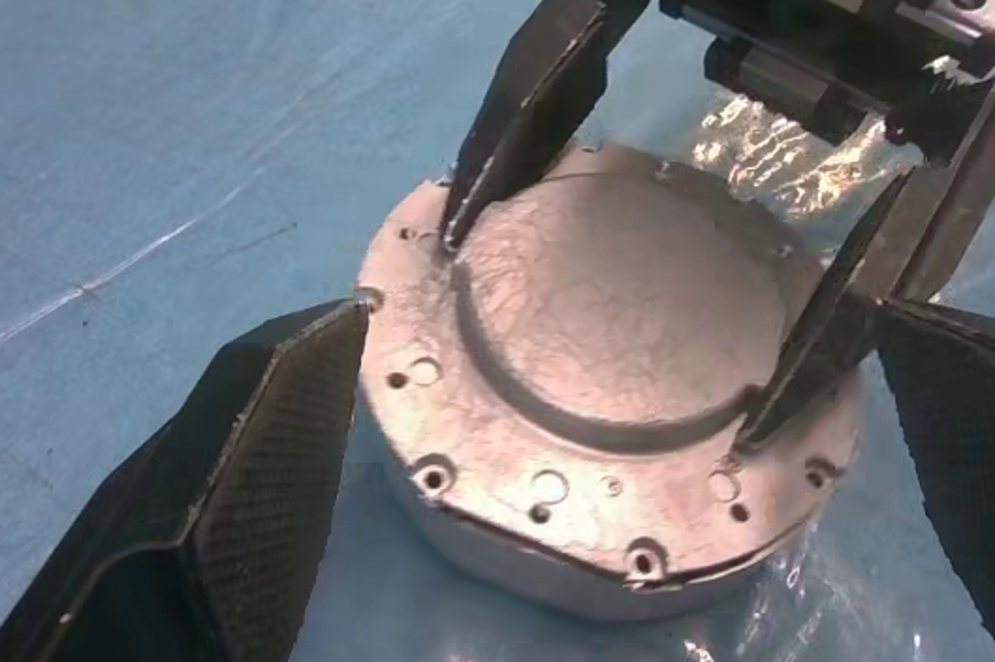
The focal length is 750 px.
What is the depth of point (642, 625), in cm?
13.7
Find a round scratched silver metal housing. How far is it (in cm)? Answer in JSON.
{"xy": [557, 369], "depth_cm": 12.0}
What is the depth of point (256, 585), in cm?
6.7
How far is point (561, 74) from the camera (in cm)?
13.8
